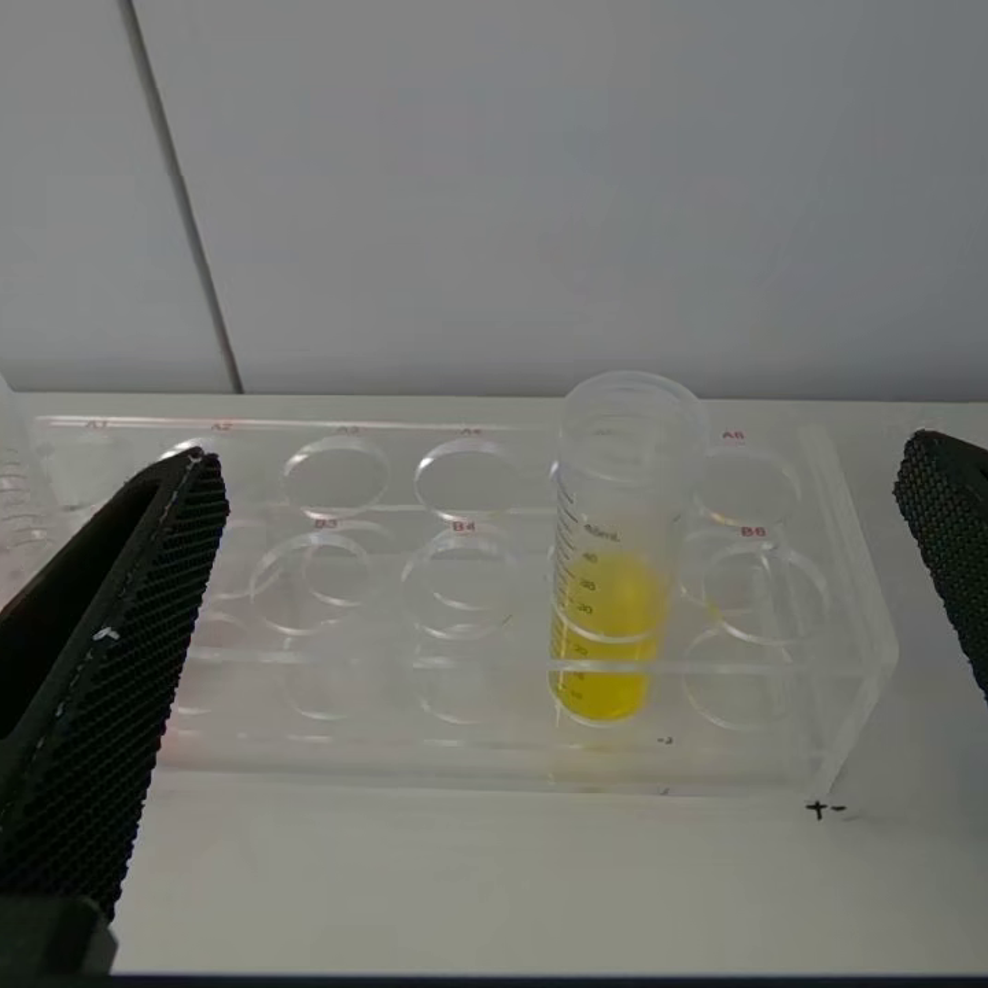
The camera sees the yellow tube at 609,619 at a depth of twenty centimetres.
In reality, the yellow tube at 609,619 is three centimetres wide.
